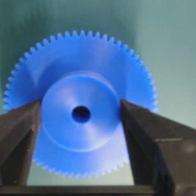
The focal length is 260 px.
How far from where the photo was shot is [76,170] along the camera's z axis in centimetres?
17.0

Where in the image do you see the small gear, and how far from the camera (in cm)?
(79, 124), 15.2 cm

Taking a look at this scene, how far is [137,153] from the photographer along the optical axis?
134 millimetres

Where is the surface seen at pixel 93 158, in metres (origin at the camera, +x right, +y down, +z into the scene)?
(-0.003, 0.039, 0.169)

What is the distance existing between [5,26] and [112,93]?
8.5 cm

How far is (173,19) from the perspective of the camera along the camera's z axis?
177 mm

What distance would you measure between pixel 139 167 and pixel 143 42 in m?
0.09

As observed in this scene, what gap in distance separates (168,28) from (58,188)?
137mm

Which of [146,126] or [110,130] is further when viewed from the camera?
[110,130]

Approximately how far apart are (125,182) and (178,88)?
3.30 inches

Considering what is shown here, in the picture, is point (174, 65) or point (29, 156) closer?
point (29, 156)

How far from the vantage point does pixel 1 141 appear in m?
0.10

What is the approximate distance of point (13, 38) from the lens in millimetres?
172

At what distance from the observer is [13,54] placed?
0.17m

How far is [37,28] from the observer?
0.17 metres

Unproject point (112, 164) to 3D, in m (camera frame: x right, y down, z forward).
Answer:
(0.010, 0.044, 0.171)

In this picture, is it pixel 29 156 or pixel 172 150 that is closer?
pixel 172 150

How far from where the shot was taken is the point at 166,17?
0.577ft
